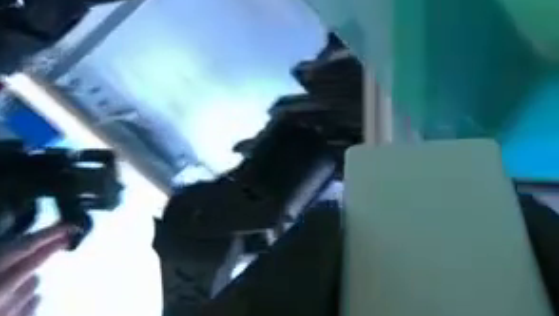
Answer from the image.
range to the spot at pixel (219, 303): 0.07 metres
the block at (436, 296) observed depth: 0.09 metres
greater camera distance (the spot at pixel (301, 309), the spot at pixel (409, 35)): The spot at pixel (409, 35)
